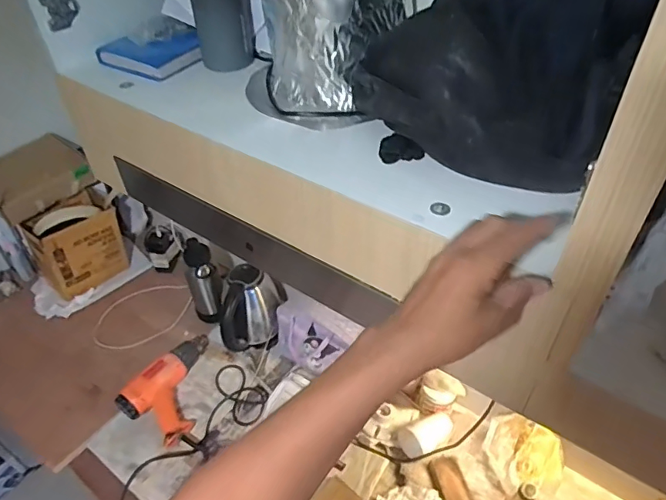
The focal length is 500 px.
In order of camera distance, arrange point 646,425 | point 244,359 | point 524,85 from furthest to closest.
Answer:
point 244,359
point 524,85
point 646,425

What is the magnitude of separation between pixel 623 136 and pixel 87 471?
1241 mm

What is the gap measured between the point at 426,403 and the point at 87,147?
2.862ft

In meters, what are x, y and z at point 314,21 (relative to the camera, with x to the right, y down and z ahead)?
(-0.022, -0.260, 0.566)

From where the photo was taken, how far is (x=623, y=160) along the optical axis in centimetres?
32.1

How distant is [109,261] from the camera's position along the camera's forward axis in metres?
1.383

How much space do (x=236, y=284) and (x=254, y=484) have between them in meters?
0.831

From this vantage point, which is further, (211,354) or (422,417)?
(211,354)

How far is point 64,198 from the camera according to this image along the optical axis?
50.53 inches

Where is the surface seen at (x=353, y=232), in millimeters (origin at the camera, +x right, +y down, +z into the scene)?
(23, -19, 547)

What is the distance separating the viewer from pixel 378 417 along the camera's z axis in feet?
3.684

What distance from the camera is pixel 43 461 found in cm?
180.4

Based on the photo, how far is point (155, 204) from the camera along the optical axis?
1078mm

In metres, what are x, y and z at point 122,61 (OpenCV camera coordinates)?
(-0.300, -0.268, 0.704)

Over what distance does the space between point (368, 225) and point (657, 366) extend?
29.3 cm

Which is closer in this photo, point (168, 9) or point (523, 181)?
point (523, 181)

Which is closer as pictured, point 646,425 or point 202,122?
point 646,425

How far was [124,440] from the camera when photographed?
1.113m

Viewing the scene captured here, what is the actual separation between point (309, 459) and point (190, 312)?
108.0cm

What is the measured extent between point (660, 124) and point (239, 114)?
19.14 inches

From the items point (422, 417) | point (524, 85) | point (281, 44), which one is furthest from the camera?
point (422, 417)

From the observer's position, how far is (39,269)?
1.343 m

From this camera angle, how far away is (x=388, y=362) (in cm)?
36.1
